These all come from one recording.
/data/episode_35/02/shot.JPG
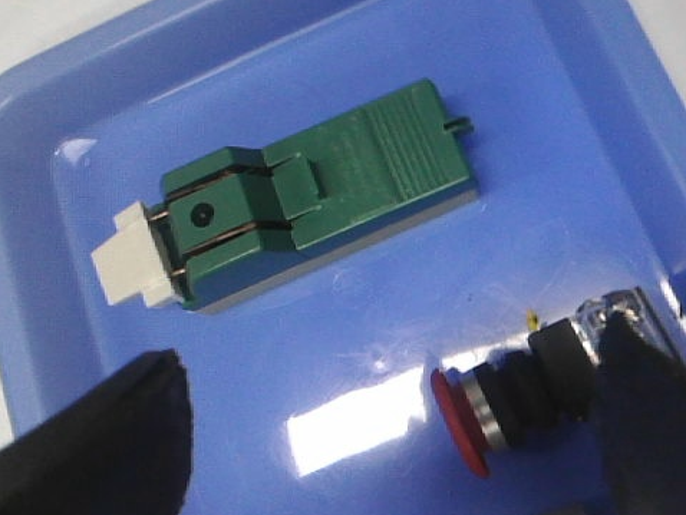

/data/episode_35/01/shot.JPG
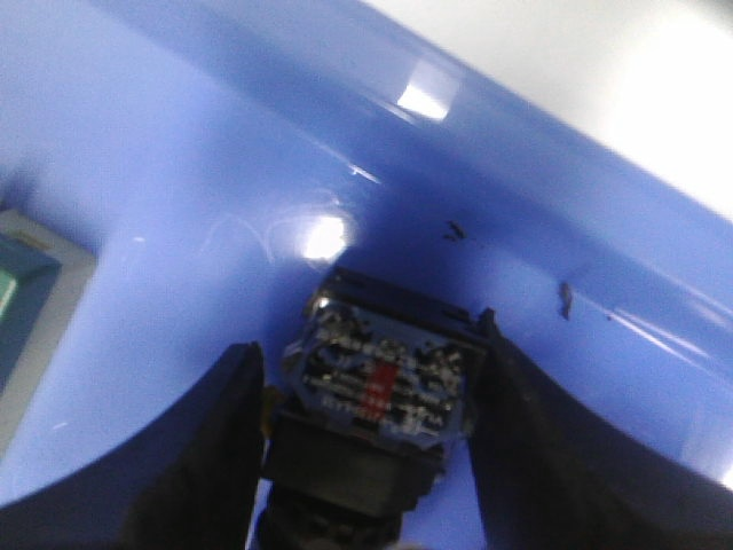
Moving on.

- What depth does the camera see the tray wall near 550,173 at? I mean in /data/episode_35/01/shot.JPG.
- 0.099 m, roughly.
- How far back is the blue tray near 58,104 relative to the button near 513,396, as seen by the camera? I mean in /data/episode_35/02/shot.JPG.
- Looks like 0.078 m.
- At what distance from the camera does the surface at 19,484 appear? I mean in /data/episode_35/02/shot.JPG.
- Approximately 0.076 m.
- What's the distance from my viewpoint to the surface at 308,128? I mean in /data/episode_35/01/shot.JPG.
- I'd estimate 0.124 m.
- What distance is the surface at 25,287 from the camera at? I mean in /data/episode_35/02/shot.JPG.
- 0.288 m or so.
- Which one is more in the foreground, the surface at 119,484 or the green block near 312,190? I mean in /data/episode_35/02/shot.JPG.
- The surface at 119,484 is in front.
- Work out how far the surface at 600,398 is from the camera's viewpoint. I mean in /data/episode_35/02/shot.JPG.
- The camera is 0.116 m from the surface at 600,398.
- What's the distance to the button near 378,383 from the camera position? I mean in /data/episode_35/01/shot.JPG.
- The button near 378,383 sits about 0.104 m away.
